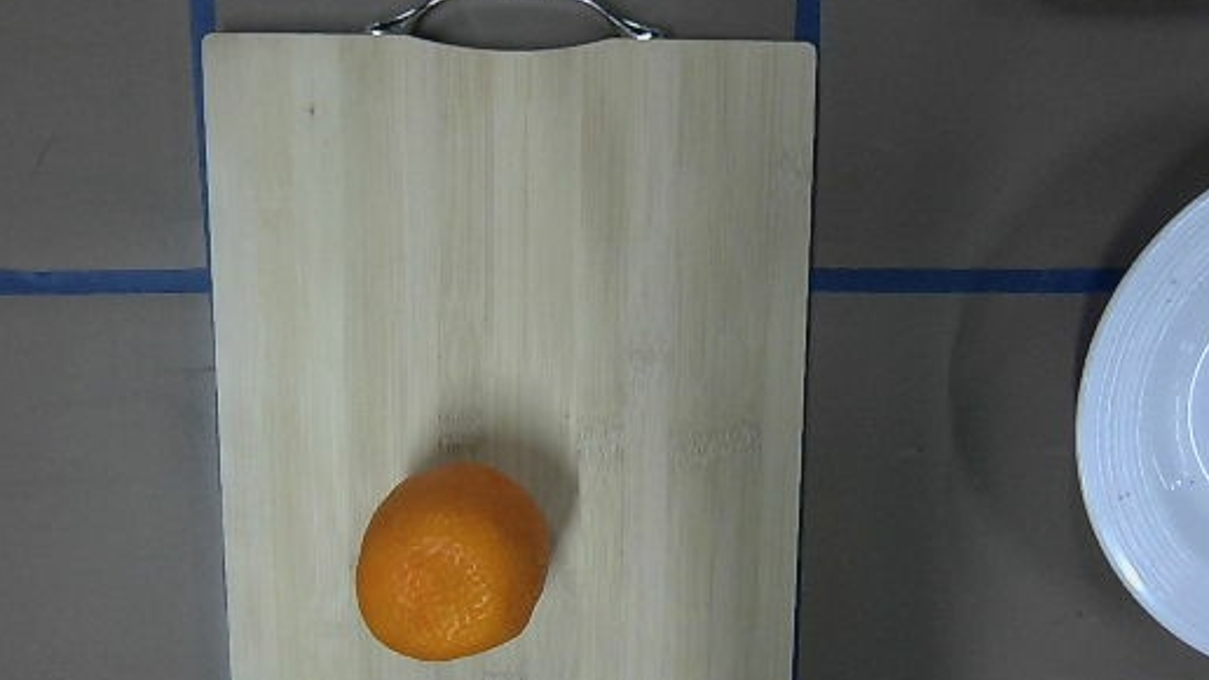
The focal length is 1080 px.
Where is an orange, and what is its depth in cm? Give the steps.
Pixel: (455, 561)
Opposite edges: (435, 661), (471, 462)
Size in the image = sqrt((471 - 435)^2 + (661 - 462)^2) = 202 px
Physical size: about 7.5 cm
Depth = focal length * physical size / size in the image = 1080 * 7.5 / 202 = 40.1 cm
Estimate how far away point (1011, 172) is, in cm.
43.9
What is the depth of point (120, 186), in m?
0.443
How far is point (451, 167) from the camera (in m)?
0.432
